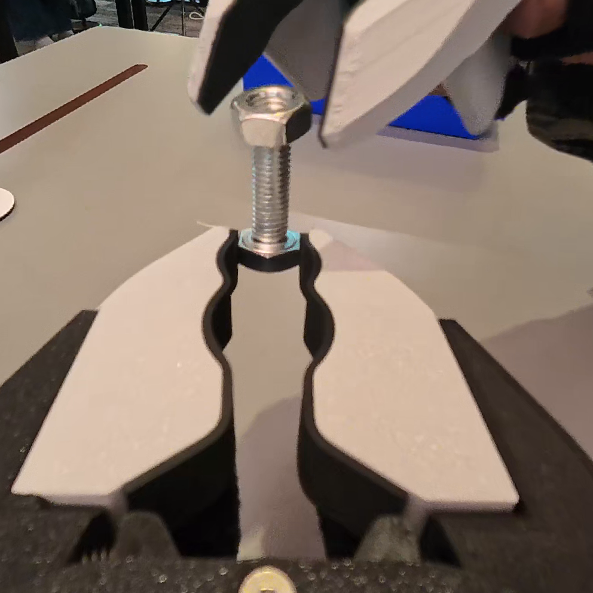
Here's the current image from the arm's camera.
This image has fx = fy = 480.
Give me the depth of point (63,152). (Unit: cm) 43.7 centimetres
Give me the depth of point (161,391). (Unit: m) 0.077 metres
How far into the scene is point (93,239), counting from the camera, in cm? 34.5 centimetres
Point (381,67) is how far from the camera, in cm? 9.4 centimetres
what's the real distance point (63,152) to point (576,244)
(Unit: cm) 45.2 centimetres
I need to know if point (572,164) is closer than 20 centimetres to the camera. no
